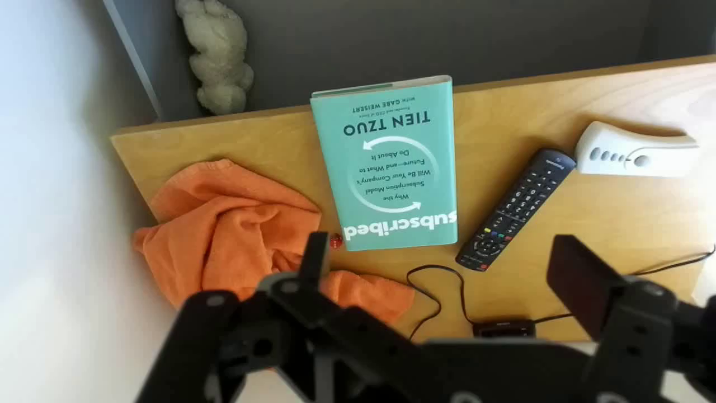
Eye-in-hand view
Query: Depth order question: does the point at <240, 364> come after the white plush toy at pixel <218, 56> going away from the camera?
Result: no
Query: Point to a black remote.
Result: <514, 209>
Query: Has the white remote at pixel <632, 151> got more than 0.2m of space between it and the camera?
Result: yes
